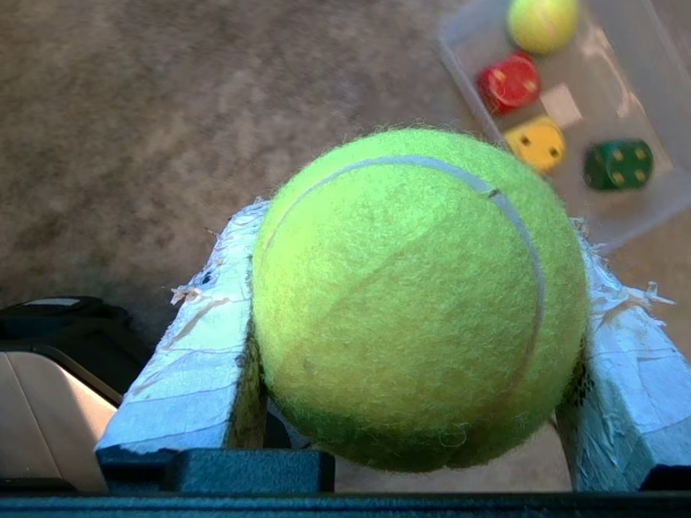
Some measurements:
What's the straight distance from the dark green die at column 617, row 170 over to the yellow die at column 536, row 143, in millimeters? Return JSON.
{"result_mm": 87}

